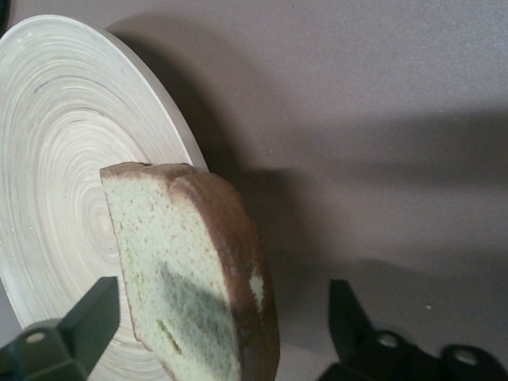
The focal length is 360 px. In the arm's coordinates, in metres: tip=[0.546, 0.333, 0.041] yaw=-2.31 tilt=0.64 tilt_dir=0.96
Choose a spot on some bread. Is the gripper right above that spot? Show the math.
Bread: at (195, 275)
Where the gripper would land: (227, 289)
Offset right in the picture ~ 0.001 m
Offset up in the picture ~ 0.016 m
Picture right, in the arm's axes = (cos(yaw), sin(yaw)) = (cos(-2.31), sin(-2.31)) = (-0.674, -0.739)
Picture up, in the arm's axes = (-sin(yaw), cos(yaw)) = (0.739, -0.674)
Move = offset right * picture right + offset up * picture up = 0.001 * (-0.674, -0.739) + 0.016 * (0.739, -0.674) = (0.011, -0.012) m
New position = tip + move = (0.546, 0.333) + (0.011, -0.012) = (0.557, 0.321) m
Distance to move = sqrt(0.011**2 + (-0.012)**2) = 0.016 m
Lined up (within 0.02 m)? 0.016 < 0.02, so yes
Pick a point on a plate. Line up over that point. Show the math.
Plate: at (71, 105)
Where the gripper would land: (227, 289)
Offset right in the picture ~ -0.164 m
Offset up in the picture ~ 0.078 m
Picture right, in the arm's axes = (cos(yaw), sin(yaw)) = (cos(-2.31), sin(-2.31)) = (-0.674, -0.739)
Picture up, in the arm's axes = (-sin(yaw), cos(yaw)) = (0.739, -0.674)
Move = offset right * picture right + offset up * picture up = -0.164 * (-0.674, -0.739) + 0.078 * (0.739, -0.674) = (0.168, 0.069) m
New position = tip + move = (0.546, 0.333) + (0.168, 0.069) = (0.714, 0.402) m
Distance to move = sqrt(0.168**2 + 0.069**2) = 0.182 m
Lined up before moving (within 0.02 m)? 0.182 >= 0.02, so no
